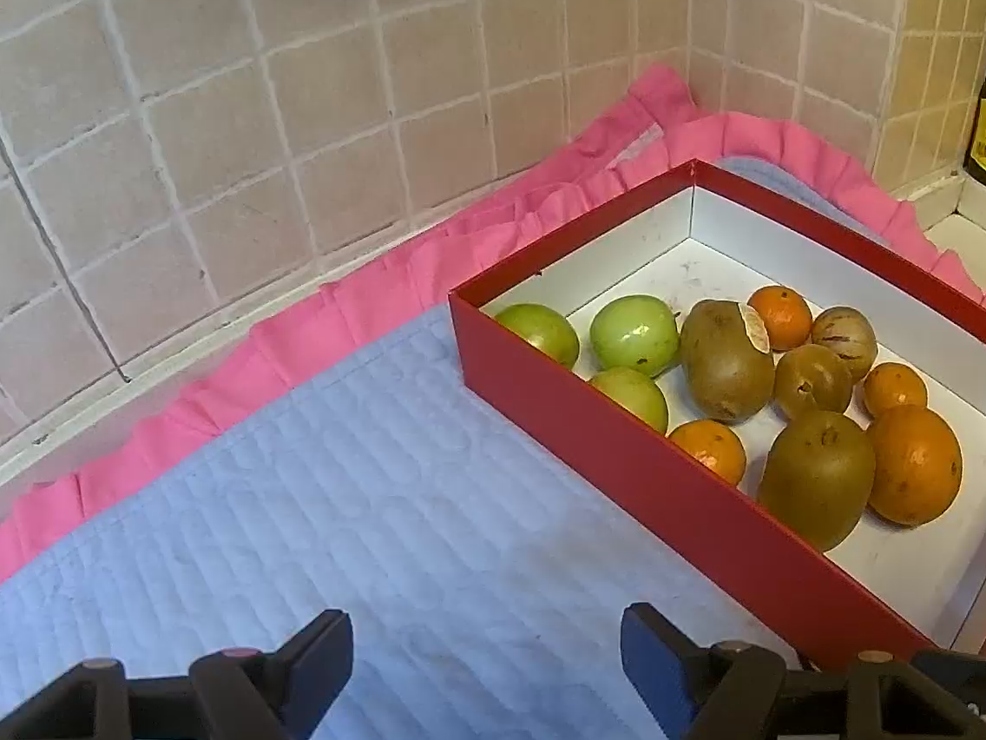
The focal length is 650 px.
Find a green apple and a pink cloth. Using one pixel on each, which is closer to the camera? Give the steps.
Green apple: pixel (632, 332), depth ~ 33.2 cm
Pink cloth: pixel (290, 347), depth ~ 38.7 cm
Comparison: 33.2 < 38.7
Closer to the camera: green apple
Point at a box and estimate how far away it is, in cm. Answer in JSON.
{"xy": [700, 230], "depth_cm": 43.3}
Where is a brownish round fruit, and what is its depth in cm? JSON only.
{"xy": [811, 379], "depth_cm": 30.5}
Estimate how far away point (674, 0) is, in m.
0.429
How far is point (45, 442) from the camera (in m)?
0.353
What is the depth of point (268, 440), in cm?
35.3
